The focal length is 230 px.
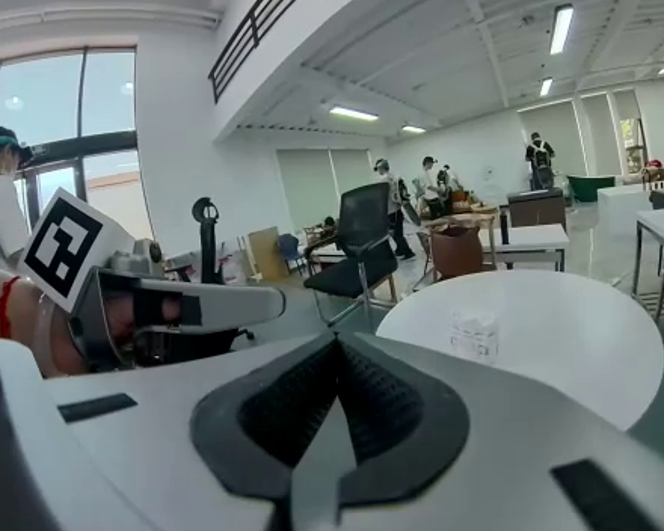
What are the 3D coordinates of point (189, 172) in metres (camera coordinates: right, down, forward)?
(-2.320, -1.401, 3.106)

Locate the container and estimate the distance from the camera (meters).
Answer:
(474, 334), 0.283 meters

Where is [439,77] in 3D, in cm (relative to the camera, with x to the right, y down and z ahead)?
(181.6, -303.6, 272.1)

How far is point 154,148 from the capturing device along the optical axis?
2700mm

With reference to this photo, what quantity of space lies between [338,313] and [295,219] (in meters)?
3.025

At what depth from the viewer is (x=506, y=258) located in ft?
3.728

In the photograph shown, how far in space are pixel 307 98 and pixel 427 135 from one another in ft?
12.087

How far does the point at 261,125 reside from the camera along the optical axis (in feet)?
12.106

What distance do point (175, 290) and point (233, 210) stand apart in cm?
396.5

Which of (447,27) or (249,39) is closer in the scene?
(447,27)

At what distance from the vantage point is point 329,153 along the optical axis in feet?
16.357

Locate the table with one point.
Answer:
[562,350]

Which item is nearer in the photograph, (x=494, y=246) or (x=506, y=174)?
(x=494, y=246)

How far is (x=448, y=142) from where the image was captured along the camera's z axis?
4.768 m

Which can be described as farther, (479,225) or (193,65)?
(193,65)

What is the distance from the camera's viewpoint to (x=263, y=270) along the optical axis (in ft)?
13.016

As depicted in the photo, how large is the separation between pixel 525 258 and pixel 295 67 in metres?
2.541

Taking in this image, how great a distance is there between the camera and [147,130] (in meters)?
2.553

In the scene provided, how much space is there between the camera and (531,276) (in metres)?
0.460
